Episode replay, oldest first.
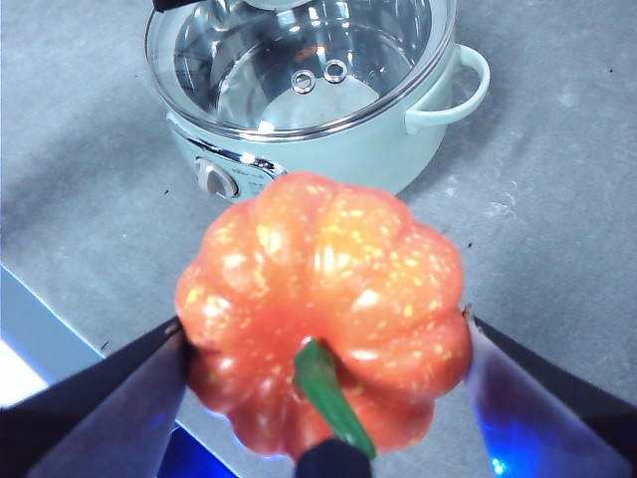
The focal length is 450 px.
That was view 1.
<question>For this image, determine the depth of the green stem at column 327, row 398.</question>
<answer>8.6 centimetres</answer>
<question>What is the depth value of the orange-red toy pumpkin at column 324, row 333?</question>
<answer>10.1 centimetres</answer>
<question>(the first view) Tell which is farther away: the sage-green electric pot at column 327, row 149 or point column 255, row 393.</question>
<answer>The sage-green electric pot at column 327, row 149</answer>
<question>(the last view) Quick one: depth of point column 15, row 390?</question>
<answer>40.5 centimetres</answer>
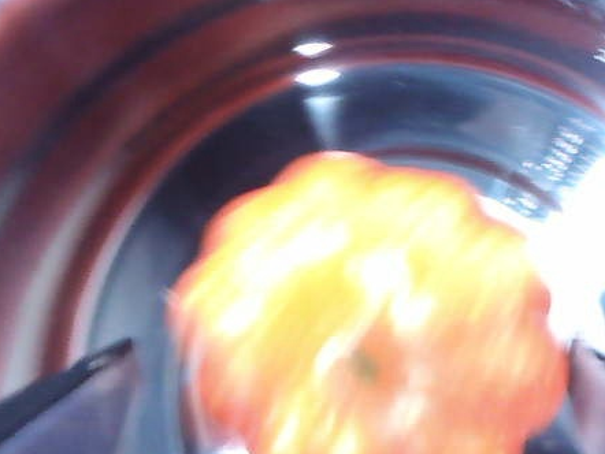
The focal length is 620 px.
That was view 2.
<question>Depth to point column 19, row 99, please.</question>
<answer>15.7 centimetres</answer>
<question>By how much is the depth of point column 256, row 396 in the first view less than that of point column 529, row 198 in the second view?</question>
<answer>10.6 centimetres</answer>
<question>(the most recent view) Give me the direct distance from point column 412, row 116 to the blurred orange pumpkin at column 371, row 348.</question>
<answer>10.5 centimetres</answer>
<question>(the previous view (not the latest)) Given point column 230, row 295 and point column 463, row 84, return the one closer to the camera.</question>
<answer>Point column 230, row 295</answer>
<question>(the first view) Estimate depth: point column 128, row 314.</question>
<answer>40.6 centimetres</answer>
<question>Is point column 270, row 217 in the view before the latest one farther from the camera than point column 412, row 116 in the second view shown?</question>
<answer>No</answer>
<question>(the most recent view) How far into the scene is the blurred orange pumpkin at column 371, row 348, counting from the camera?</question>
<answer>11.2 centimetres</answer>
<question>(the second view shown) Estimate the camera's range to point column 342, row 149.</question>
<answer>20.0 centimetres</answer>
